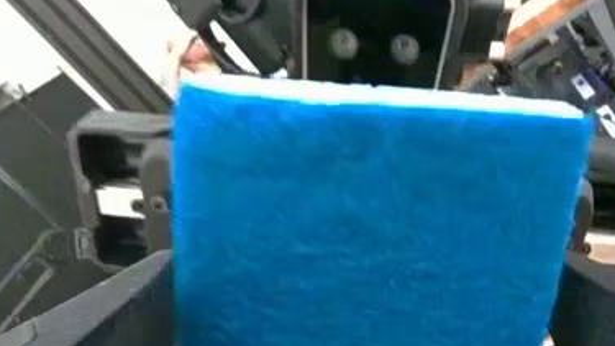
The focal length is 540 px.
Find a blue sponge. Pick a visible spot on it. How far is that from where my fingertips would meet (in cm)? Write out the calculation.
Where the fingertips would meet: pixel (375, 276), depth ≈ 10.9 cm
Blue sponge: pixel (376, 199), depth ≈ 8.2 cm
Forward = object depth - fingertip depth = 8.2 - 10.9 = -2.7 cm
Right of the fingertips ≈ -0.2 cm
Down from the fingertips ≈ -1.6 cm
Straight-line distance = √(forward² + right² + down²) = √((-2.7)² + (-0.2)² + (-1.6)²) = 3.1 cm
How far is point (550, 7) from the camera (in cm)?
130.6
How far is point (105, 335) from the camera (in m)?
0.074
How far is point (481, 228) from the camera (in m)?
0.083
